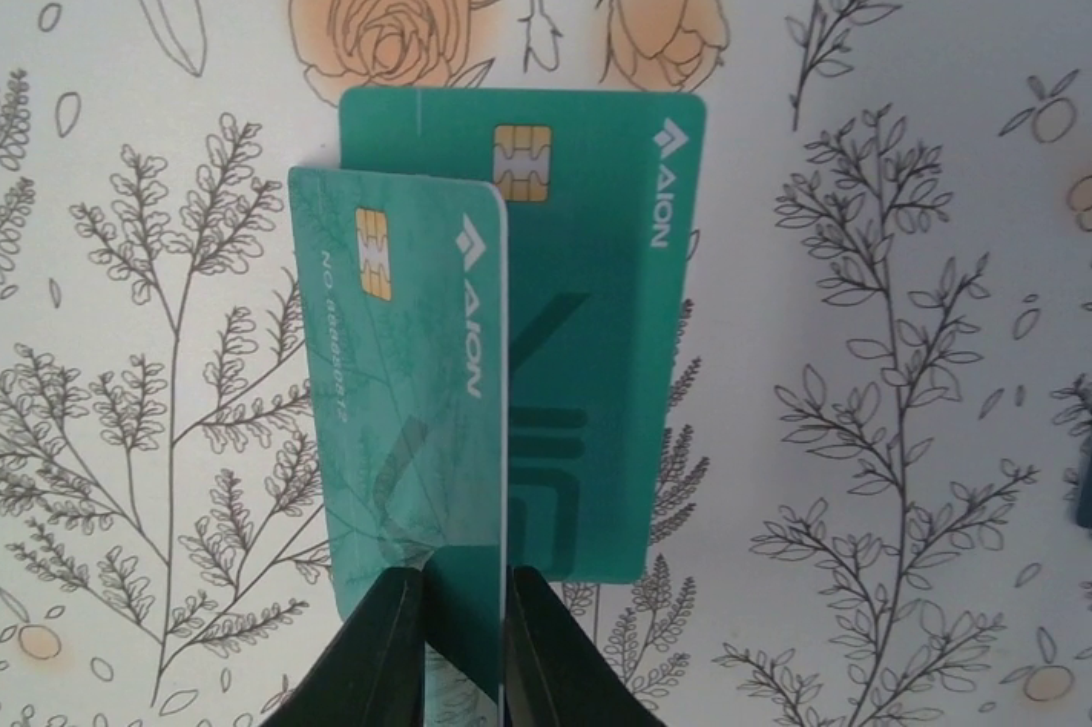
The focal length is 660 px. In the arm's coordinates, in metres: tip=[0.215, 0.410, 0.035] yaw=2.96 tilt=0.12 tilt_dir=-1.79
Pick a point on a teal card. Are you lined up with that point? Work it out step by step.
Teal card: at (585, 155)
Spot straight below the gripper: (468, 599)
Gap right in the picture ≈ 0.018 m
Gap up in the picture ≈ 0.060 m
Picture right, in the arm's axes = (cos(yaw), sin(yaw)) = (cos(2.96), sin(2.96)) = (-0.984, 0.181)
Picture up, in the arm's axes = (-sin(yaw), cos(yaw)) = (-0.181, -0.984)
Move = gap right × picture right + gap up × picture up = 0.018 × (-0.984, 0.181) + 0.060 × (-0.181, -0.984) = (-0.029, -0.056) m
Target = tip + move = (0.215, 0.410) + (-0.029, -0.056) = (0.186, 0.354) m
Length of the move = √((-0.029)² + (-0.056)²) = 0.063 m
Lined up (within 0.02 m)? 0.063 ≥ 0.02, so no
